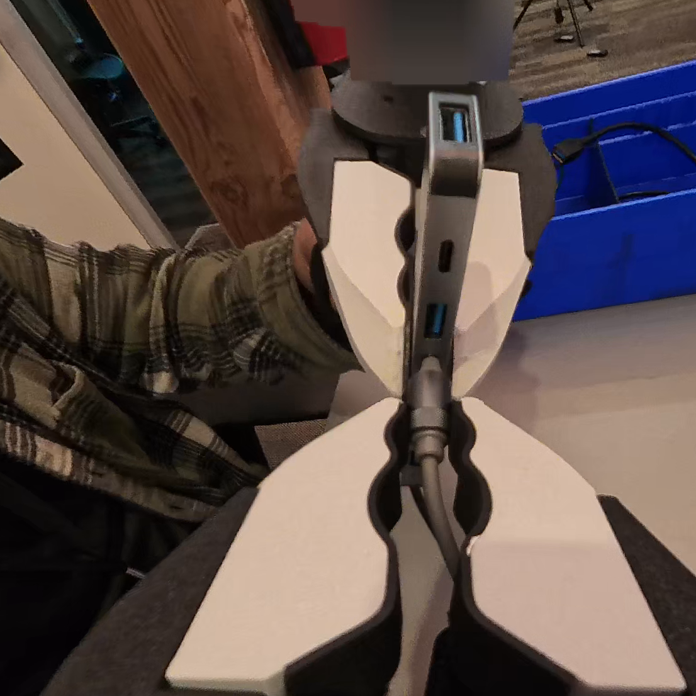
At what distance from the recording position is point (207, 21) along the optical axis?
2.186 feet

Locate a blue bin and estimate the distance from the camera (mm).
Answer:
[674, 246], 375 mm

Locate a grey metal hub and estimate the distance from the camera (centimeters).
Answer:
(445, 207), 10.9 centimeters

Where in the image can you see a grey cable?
(436, 503)

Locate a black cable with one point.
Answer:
(647, 129)

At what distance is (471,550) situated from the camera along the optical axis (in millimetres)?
75

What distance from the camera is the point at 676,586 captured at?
0.064 meters

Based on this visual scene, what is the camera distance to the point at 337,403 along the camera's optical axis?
1.522 feet

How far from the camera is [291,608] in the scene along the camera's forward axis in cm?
6.8

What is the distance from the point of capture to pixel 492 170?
0.621 ft

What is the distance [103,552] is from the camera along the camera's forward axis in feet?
1.259

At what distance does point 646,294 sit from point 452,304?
369 millimetres

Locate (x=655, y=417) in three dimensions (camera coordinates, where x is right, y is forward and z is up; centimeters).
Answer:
(22.5, 33.6, -5.1)

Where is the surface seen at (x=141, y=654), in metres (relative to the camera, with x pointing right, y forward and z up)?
(-0.026, 0.064, -0.040)

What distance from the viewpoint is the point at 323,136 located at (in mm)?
205

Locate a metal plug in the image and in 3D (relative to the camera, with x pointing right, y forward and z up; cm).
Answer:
(429, 413), at (2.1, 12.3, -1.7)

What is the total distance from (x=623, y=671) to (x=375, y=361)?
108 mm
